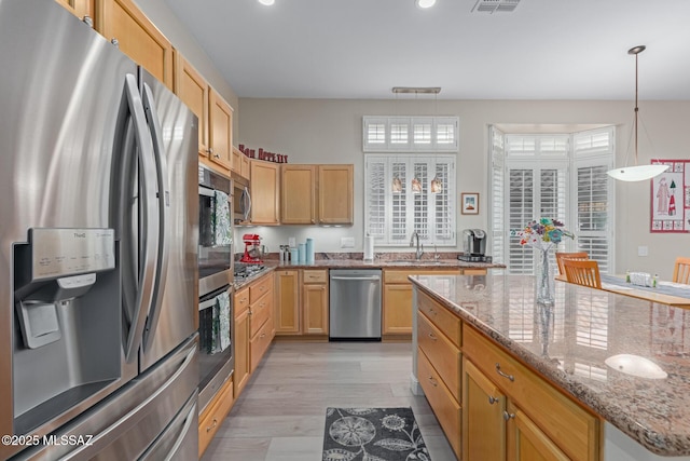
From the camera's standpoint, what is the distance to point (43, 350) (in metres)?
0.73

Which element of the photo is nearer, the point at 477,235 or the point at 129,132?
the point at 129,132

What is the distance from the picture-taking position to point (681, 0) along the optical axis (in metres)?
2.54

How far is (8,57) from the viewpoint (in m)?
0.61

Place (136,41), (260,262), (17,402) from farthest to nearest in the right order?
1. (260,262)
2. (136,41)
3. (17,402)

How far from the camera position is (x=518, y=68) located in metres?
3.64

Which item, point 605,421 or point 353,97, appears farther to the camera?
point 353,97

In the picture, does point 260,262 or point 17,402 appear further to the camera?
point 260,262

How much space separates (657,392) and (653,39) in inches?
150

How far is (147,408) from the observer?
40.7 inches

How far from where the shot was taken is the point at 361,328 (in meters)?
3.83

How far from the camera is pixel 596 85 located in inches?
160

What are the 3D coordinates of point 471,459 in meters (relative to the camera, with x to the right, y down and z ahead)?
(0.58, 1.05, 1.52)

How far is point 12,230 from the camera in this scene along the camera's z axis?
23.9 inches

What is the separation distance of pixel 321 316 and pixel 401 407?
1.61 m

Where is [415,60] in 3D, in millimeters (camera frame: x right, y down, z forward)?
(740, -1773, 3471)

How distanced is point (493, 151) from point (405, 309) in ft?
8.18

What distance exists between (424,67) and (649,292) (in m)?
2.99

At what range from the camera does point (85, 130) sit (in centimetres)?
78

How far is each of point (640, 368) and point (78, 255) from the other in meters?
1.39

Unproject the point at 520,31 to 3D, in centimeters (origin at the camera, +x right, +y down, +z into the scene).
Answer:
(157, -177, 296)

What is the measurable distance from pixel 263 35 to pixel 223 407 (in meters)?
3.04

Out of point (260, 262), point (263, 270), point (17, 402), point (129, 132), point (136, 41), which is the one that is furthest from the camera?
point (260, 262)
